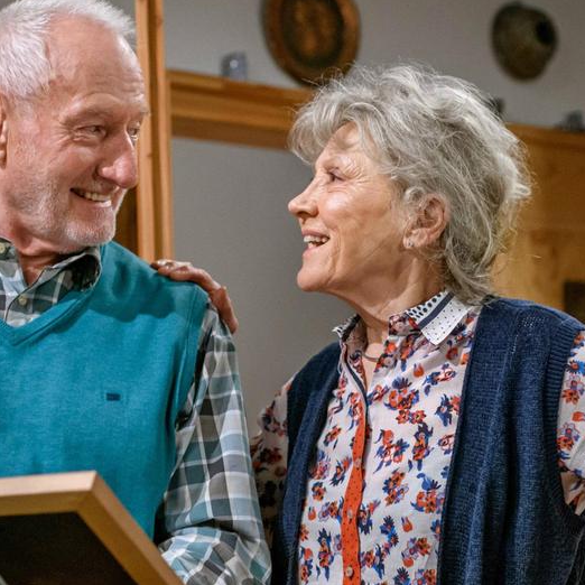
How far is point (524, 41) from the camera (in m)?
5.711
